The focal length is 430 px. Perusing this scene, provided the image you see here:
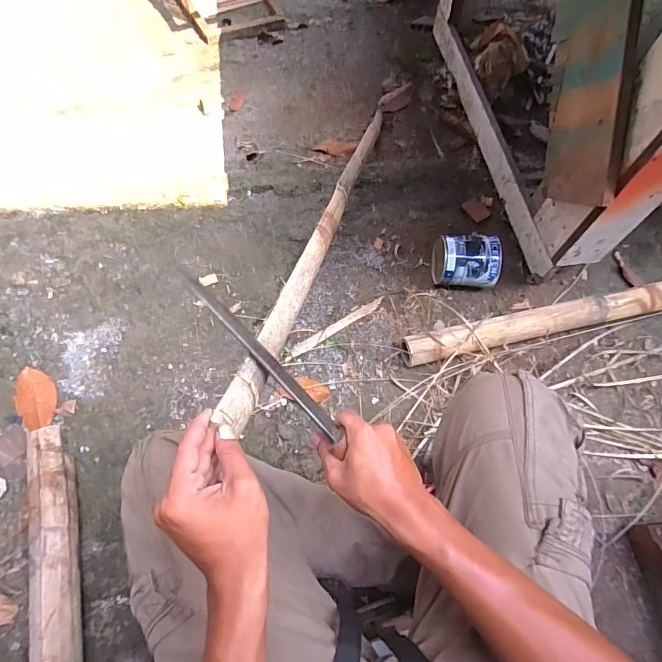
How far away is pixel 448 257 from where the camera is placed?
93.0cm

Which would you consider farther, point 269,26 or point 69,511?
point 269,26

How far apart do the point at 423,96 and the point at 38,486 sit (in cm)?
133.4

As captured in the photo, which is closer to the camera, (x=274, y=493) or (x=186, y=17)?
(x=274, y=493)

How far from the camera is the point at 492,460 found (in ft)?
1.483

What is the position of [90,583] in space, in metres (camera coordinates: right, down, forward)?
(-0.391, 0.411, 0.699)

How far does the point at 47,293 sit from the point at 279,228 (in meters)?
0.521

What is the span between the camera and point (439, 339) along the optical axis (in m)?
0.859

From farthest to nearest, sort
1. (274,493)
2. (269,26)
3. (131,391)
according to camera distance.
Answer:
(269,26)
(131,391)
(274,493)

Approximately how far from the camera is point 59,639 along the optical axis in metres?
0.605

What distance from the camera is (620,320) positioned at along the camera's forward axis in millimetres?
931

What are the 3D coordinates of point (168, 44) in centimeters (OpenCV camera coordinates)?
(-49.6, -87.2, 130.9)

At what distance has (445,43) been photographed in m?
1.278

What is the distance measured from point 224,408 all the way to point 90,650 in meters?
0.558

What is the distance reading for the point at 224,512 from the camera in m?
0.318

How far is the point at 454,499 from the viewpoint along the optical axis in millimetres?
477

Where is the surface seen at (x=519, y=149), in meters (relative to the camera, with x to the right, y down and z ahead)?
(0.516, -0.495, 1.173)

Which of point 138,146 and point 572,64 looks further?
point 138,146

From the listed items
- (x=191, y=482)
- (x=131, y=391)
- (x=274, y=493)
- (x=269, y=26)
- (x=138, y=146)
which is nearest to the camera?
(x=191, y=482)

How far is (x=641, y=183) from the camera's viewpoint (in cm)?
71.8

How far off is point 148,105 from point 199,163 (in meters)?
0.283

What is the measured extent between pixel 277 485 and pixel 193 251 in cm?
60.4

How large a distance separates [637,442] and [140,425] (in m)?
0.958
